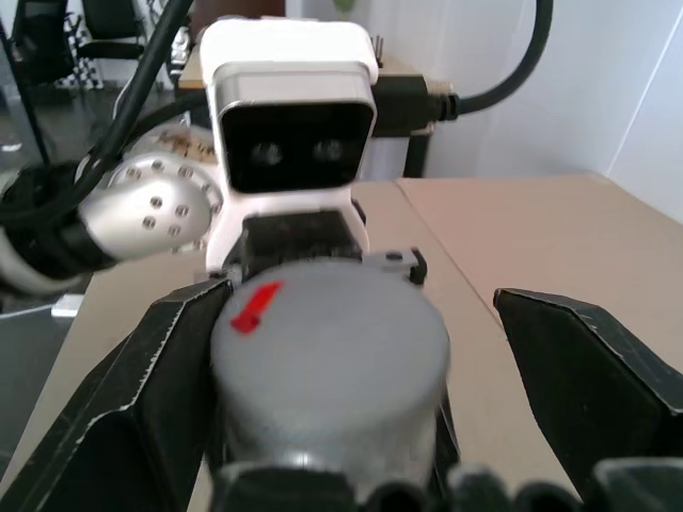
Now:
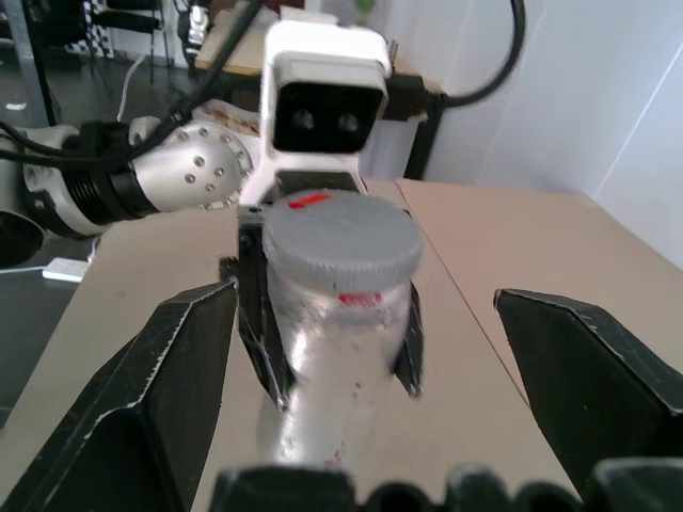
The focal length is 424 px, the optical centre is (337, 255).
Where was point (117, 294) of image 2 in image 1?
[106, 341]
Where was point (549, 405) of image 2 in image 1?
on the gripper
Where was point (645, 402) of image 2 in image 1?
on the gripper
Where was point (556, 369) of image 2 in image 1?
on the gripper
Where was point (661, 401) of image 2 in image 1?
on the gripper
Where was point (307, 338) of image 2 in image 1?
hidden
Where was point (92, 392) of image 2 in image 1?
on the gripper
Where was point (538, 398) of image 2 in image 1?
on the gripper
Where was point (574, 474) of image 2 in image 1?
on the gripper
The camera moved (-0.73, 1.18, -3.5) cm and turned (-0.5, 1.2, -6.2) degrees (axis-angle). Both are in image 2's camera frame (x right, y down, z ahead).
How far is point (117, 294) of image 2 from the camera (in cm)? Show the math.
Match in image 1: (106, 341)
Lens distortion: small
With the camera's turn undone = (106, 341) rotated by (0.5, -1.2, 6.2) degrees = (87, 312)
Parallax in x = 87 - 117 = -30 px
Pixels from centre = 87 - 337 = -250 px
Depth = (focal length · move right - pixels from centre · move ahead) / parallax = (424 · (-0.73) - (-250) · (-3.5)) / (-30) = (-309.52 - 875) / (-30) = -1184.52 / (-30) = 39.5 cm
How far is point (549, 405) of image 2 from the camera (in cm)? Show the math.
Match in image 1: it moves with the camera, so can't triangulate
Depth ≈ 8.2 cm
